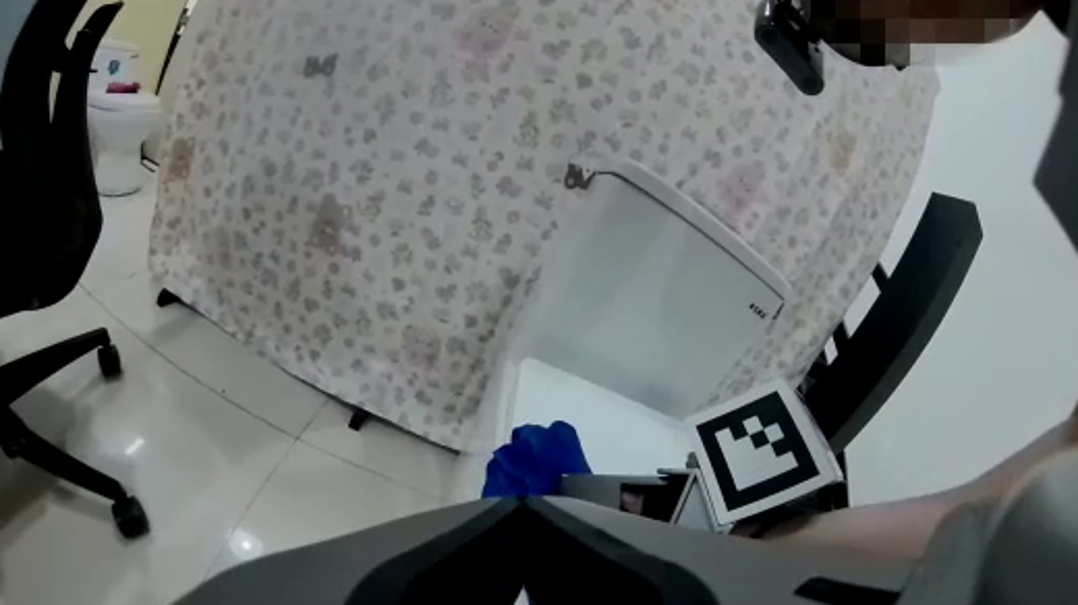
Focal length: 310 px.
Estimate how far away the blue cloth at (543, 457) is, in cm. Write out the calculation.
Physical size ≈ 8.0 cm
Opposite edges: (490, 460), (584, 456)
Apparent size = √((584 - 490)² + (460 - 456)²) = 94 px
Depth = focal length × physical size / apparent size = 310 × 8.0 / 94 = 26.4 cm
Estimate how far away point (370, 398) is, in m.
0.679
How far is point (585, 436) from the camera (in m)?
0.347
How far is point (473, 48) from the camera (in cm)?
42.9
